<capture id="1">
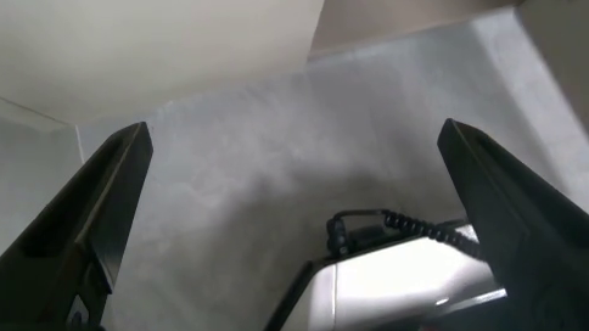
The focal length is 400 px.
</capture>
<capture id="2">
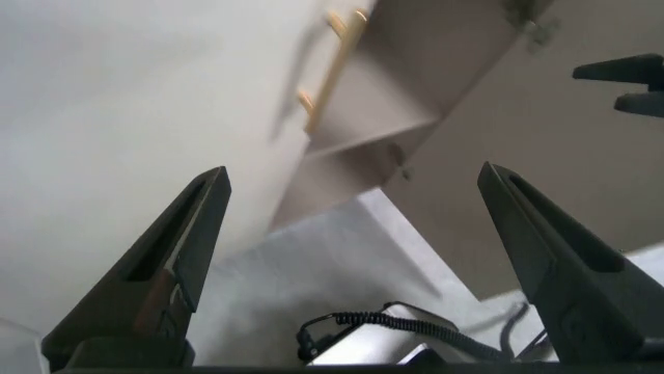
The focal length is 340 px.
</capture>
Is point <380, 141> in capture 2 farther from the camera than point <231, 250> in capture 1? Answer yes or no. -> yes
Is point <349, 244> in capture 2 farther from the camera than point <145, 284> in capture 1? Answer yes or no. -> yes
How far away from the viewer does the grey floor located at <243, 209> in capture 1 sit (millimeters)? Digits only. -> 736
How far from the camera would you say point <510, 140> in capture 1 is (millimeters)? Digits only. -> 788
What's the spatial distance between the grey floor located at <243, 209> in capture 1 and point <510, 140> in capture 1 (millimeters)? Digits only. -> 529
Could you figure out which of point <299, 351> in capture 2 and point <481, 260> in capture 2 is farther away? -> point <481, 260> in capture 2
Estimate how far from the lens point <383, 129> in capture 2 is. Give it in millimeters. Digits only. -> 620
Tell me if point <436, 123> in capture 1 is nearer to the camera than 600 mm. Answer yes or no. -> no
